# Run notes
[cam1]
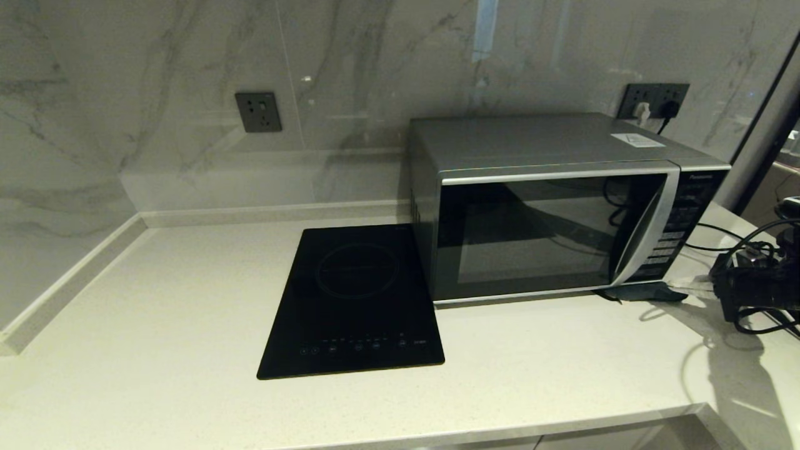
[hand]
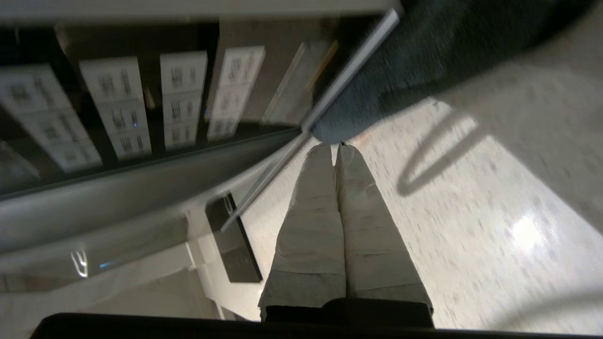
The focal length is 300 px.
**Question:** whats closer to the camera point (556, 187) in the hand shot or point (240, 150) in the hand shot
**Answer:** point (556, 187) in the hand shot

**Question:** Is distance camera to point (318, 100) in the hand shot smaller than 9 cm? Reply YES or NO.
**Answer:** NO

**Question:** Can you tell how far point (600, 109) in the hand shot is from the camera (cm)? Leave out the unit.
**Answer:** 9.5

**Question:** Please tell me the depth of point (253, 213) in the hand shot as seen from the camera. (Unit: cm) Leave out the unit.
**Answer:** 41.6

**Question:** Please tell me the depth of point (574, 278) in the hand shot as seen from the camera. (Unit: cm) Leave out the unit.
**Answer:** 11.4

